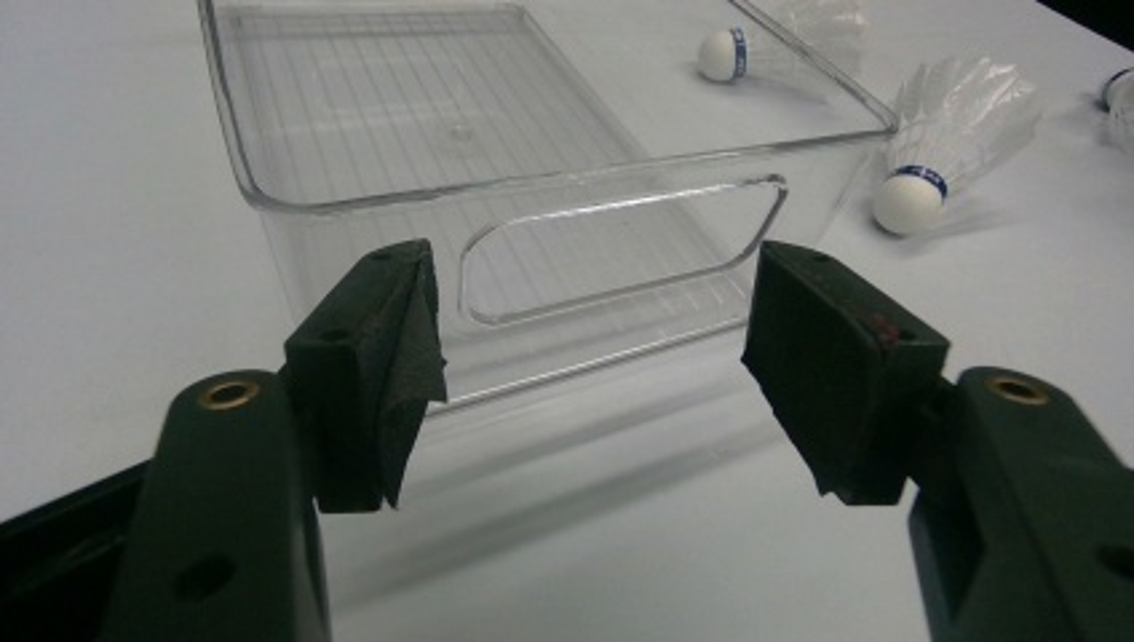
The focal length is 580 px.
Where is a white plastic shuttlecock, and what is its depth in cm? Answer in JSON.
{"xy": [966, 105], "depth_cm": 24.6}
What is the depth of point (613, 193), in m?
0.122
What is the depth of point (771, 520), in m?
0.157
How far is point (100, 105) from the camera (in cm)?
22.2
